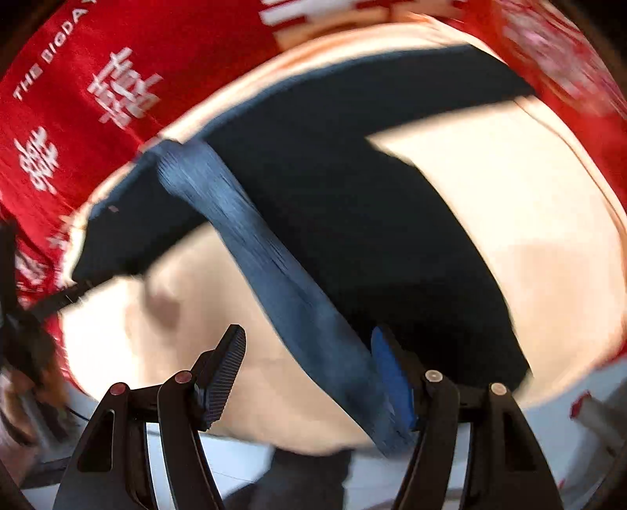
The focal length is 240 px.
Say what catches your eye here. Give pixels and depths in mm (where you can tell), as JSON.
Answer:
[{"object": "blue waistband", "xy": [270, 271]}, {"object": "pants", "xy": [372, 220], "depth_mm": 179}]

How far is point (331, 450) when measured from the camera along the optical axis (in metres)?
0.180

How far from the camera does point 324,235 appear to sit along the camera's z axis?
19.0cm

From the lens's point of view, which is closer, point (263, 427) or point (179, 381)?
point (179, 381)

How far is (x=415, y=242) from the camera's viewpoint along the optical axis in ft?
0.543

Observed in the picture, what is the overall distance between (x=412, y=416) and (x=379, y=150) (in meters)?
0.194

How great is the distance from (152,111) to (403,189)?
431 millimetres

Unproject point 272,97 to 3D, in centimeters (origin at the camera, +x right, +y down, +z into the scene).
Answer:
(-4.3, -20.1, 23.7)

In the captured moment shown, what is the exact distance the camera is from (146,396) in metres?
0.057

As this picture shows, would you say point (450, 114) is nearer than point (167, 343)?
Yes

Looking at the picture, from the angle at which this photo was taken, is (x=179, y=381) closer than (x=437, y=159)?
Yes

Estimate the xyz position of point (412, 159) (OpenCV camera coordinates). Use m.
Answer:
(0.086, -0.088, 0.173)

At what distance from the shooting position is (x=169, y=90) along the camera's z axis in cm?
26.8

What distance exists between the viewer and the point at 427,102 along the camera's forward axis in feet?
0.569

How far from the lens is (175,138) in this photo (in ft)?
1.027

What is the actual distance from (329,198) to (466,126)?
15.1 cm

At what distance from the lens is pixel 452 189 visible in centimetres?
15.9
